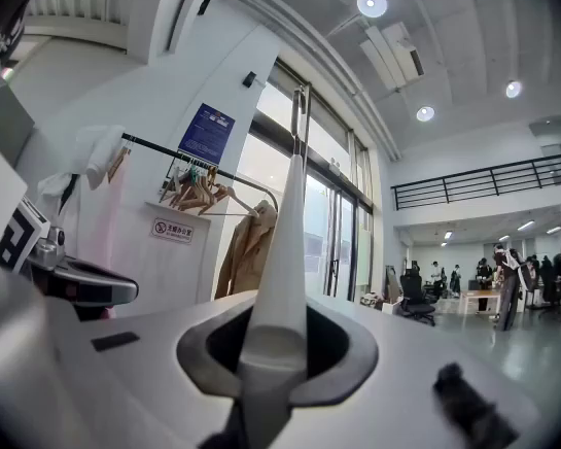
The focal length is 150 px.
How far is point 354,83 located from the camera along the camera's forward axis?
2507mm

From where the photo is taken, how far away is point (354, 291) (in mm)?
2726

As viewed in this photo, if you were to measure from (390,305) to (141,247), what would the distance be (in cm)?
326.8

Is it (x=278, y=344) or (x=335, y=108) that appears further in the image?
(x=335, y=108)

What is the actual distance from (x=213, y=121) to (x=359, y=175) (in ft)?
11.614

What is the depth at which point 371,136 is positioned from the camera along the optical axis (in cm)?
350.6

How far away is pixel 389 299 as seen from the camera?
9.332 ft

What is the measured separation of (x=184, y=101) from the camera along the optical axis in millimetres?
853

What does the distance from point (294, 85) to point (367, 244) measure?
3.729 meters

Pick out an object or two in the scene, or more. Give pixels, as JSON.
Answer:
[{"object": "hanger", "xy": [191, 195]}]

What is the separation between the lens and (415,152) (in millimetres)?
3571

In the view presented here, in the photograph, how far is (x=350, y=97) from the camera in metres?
2.793

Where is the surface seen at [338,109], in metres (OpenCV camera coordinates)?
(1.396, -2.738, 3.054)

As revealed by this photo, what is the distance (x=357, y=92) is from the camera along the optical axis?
2.657 meters

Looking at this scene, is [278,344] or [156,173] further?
[156,173]

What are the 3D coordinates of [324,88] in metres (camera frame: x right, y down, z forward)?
(0.968, -2.933, 2.595)

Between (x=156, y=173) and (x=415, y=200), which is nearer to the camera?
(x=156, y=173)

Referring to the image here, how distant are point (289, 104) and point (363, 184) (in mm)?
2570
